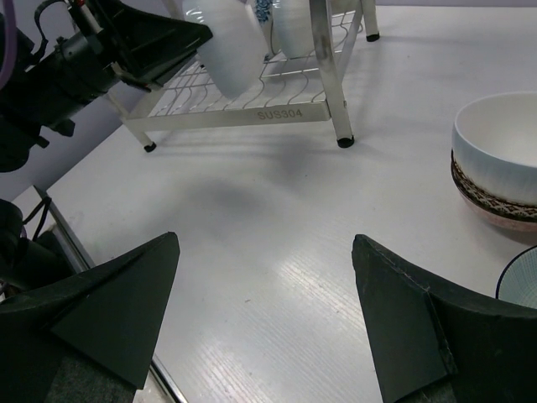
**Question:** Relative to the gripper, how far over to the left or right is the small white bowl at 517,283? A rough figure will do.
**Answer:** right: 184 mm

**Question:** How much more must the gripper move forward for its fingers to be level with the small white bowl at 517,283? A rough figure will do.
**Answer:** 28 mm

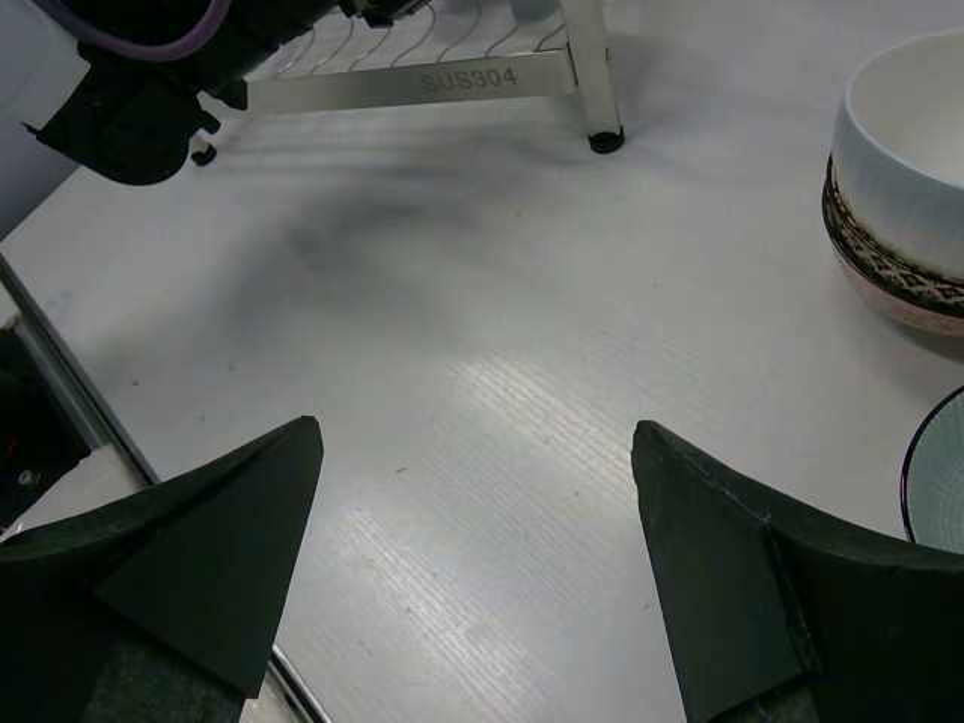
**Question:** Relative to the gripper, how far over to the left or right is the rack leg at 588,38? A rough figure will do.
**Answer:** right: 56 mm

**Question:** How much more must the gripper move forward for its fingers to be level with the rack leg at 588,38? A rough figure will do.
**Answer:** 269 mm

